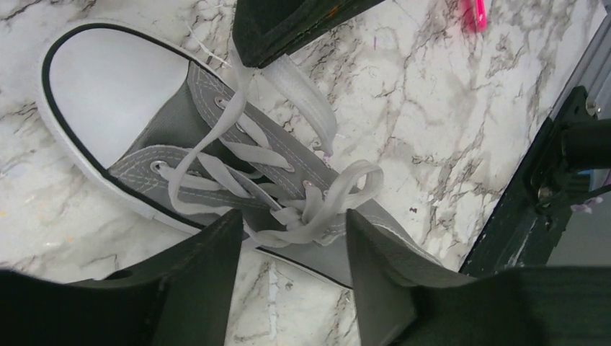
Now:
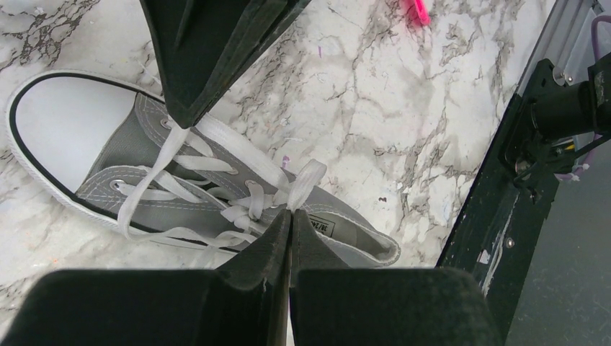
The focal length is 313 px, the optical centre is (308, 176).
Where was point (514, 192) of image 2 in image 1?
[532, 218]
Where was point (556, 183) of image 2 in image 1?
[570, 213]
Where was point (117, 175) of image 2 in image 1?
[161, 156]
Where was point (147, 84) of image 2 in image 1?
[192, 50]
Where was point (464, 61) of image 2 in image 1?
[508, 76]
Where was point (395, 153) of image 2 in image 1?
[431, 163]
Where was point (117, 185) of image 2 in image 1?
[158, 167]
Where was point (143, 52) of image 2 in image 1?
[191, 11]
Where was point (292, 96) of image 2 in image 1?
[342, 87]
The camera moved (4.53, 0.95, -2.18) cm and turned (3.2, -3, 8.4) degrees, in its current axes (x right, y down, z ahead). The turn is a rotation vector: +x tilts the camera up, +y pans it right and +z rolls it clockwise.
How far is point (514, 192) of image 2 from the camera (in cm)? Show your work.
In image 1: (532, 218)
Lens distortion: small
Without the rotation = (532, 218) rotated by (-3.2, 3, -8.4) degrees = (565, 202)
Disparity in x = 565 - 514 = 51 px
Pixels from centre = 565 - 308 = 257 px
Depth = (focal length * move right - pixels from centre * move ahead) / disparity = (313 * 4.53 - 257 * (-2.18)) / 51 = (1417.89 - (-560.26)) / 51 = 1978.15 / 51 = 38.8 cm
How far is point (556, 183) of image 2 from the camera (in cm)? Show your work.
In image 1: (570, 213)
Lens distortion: small
Without the rotation = (570, 213) rotated by (-3.2, 3, -8.4) degrees = (605, 191)
Disparity in x = 605 - 556 = 49 px
Pixels from centre = 605 - 308 = 297 px
Depth = (focal length * move right - pixels from centre * move ahead) / disparity = (313 * 4.53 - 297 * (-2.18)) / 49 = (1417.89 - (-647.46)) / 49 = 2065.35 / 49 = 42.1 cm
